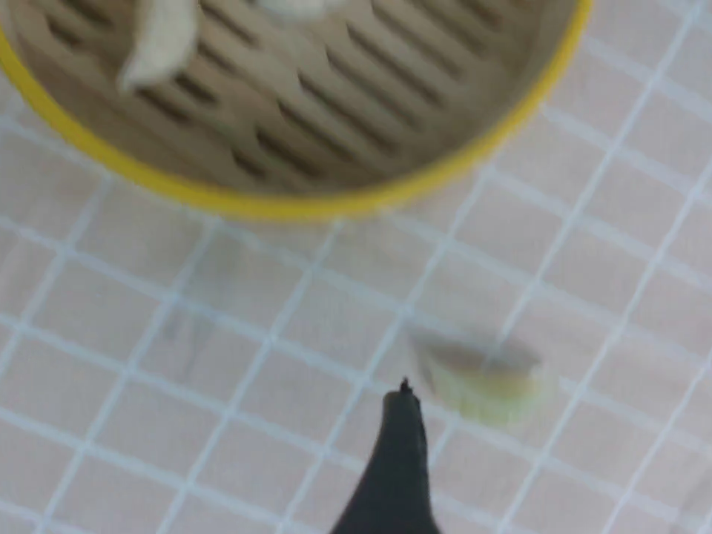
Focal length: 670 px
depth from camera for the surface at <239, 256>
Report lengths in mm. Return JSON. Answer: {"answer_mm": 296}
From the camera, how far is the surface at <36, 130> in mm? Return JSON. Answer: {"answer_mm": 279}
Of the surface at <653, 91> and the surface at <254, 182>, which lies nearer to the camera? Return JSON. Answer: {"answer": "surface at <254, 182>"}
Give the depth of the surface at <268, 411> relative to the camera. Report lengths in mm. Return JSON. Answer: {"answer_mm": 303}
